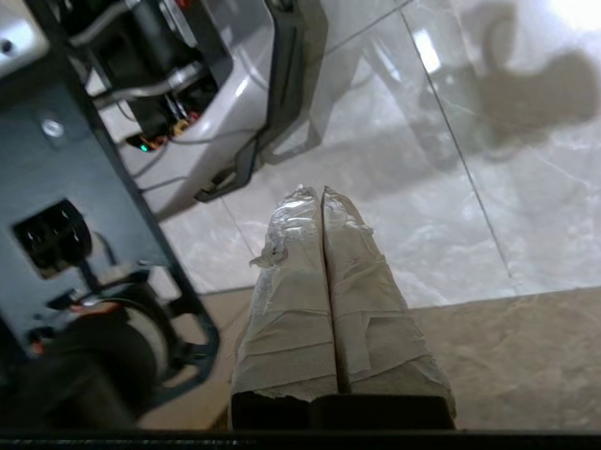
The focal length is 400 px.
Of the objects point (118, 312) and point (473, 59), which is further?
point (473, 59)

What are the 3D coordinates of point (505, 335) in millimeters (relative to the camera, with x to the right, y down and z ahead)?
(371, 202, 741)

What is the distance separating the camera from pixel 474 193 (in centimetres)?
75.1

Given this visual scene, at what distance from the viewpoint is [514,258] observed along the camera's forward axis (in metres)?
0.762

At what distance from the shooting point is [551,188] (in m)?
0.685

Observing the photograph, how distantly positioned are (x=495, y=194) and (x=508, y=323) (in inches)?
9.55

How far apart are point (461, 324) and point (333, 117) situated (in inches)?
19.24

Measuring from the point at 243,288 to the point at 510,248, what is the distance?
69.5cm

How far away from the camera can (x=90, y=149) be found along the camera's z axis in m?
0.325

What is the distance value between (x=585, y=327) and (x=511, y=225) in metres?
0.200

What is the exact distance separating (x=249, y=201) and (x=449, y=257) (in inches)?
19.20

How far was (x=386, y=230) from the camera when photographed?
863 millimetres

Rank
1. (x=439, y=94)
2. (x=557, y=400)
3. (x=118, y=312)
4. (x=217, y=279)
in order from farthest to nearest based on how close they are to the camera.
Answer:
1. (x=217, y=279)
2. (x=439, y=94)
3. (x=557, y=400)
4. (x=118, y=312)

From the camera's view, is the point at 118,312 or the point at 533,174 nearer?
the point at 118,312

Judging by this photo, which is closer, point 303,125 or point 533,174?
point 533,174

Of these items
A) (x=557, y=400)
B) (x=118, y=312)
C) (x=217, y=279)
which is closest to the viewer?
(x=118, y=312)

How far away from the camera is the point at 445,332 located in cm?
81.3

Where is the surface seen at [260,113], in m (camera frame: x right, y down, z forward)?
(-0.063, -0.173, 0.619)

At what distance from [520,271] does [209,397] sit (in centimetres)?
63.9

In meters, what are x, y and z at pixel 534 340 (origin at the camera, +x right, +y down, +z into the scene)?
(0.398, 0.198, 0.697)

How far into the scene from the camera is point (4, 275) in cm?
33.7

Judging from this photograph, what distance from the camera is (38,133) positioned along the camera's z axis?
317mm

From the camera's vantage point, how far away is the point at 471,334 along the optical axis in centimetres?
78.2
